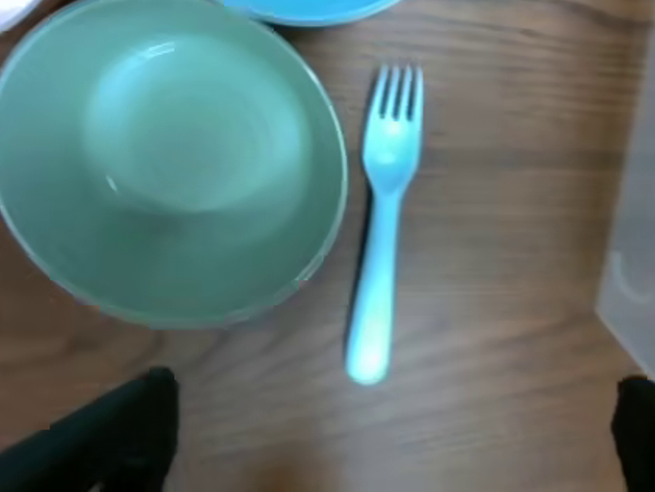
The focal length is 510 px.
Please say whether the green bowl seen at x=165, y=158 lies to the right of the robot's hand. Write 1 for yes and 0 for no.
0

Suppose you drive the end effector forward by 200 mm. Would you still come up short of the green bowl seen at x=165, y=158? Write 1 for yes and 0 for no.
0

